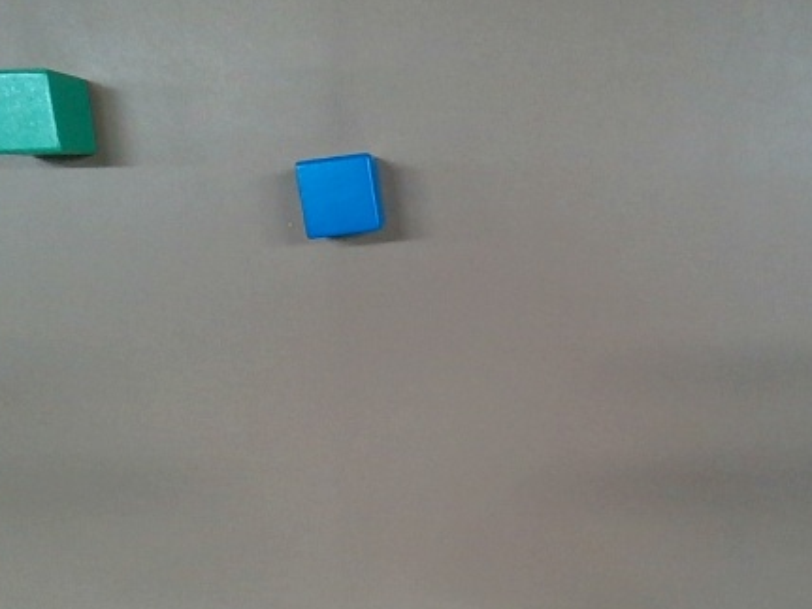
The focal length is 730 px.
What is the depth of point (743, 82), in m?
0.500
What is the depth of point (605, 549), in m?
0.604
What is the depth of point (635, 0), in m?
0.485
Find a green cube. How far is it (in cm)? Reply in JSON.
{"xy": [32, 110], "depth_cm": 46.2}
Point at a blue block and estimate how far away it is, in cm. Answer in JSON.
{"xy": [338, 185], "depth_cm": 47.6}
